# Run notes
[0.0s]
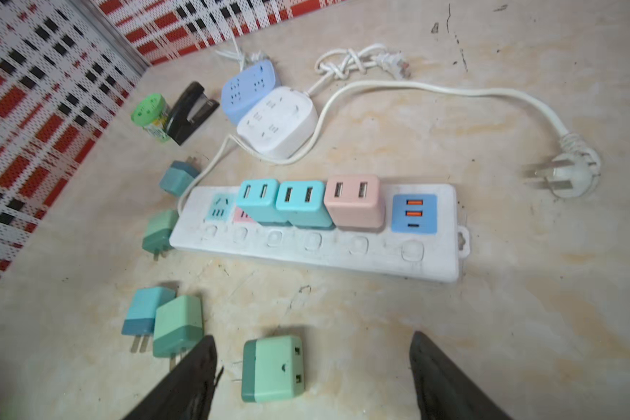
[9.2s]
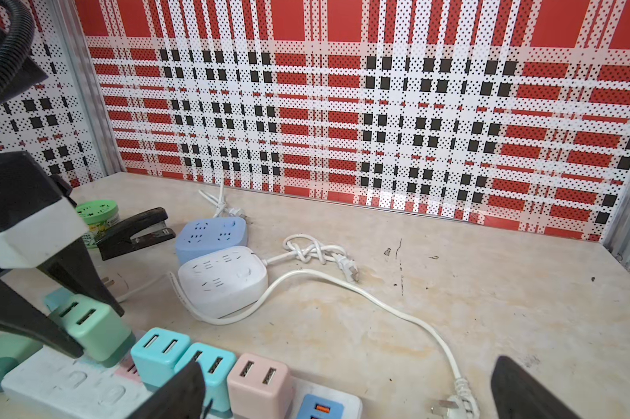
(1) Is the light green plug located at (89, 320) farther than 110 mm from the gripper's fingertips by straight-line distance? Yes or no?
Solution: yes
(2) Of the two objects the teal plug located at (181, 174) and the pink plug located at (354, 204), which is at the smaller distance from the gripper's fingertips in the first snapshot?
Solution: the pink plug
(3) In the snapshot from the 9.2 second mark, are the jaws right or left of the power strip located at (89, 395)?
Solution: right
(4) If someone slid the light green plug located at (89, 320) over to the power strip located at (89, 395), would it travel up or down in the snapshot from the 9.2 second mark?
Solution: down
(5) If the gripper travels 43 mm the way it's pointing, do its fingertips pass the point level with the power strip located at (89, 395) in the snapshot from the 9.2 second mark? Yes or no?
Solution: no
